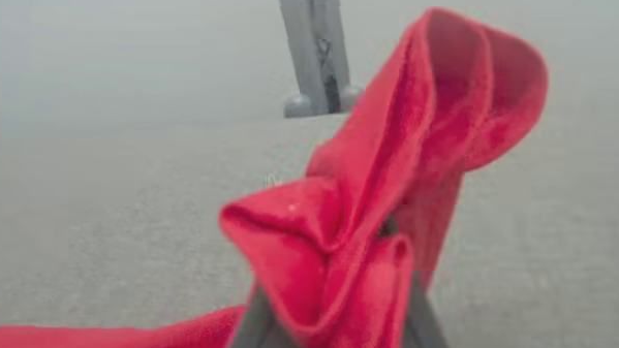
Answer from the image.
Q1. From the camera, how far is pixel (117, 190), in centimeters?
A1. That's 33.6 cm.

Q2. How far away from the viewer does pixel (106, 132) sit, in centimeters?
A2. About 75.0 cm from the camera.

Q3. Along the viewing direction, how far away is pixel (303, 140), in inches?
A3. Roughly 13.9 in.

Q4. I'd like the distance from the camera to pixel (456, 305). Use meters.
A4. 0.218 m, roughly.

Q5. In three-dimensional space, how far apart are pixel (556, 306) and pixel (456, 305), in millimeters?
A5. That's roughly 41 mm.

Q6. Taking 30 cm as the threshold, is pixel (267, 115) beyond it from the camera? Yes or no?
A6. Yes.

